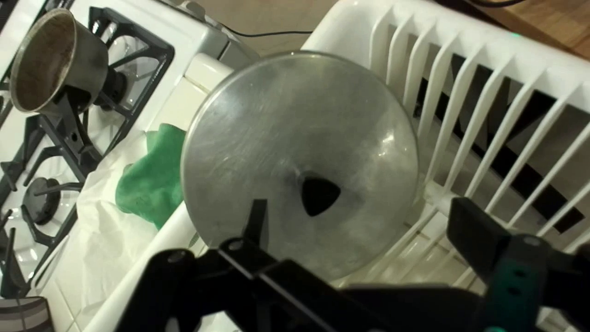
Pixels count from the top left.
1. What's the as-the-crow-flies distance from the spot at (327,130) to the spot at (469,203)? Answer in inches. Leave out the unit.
3.6
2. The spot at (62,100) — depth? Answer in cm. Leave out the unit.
46.6
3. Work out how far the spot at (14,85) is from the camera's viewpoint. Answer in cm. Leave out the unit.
53.2
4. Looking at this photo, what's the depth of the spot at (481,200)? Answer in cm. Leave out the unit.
25.0
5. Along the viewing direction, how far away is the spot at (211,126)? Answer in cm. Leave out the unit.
19.5
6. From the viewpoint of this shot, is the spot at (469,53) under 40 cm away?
Yes.
